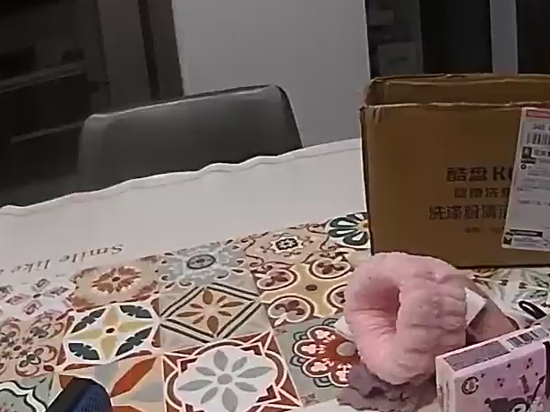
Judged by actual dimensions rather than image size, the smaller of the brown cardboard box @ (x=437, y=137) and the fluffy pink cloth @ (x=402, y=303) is the fluffy pink cloth.
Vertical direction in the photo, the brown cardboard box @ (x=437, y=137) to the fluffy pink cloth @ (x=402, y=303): down.
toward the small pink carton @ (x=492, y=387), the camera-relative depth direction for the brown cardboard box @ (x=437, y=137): closer
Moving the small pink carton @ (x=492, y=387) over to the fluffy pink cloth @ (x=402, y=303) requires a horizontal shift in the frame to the left.
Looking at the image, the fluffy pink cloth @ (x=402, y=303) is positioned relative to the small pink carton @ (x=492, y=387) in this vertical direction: up.
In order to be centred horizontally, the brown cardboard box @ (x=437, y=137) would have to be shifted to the left.
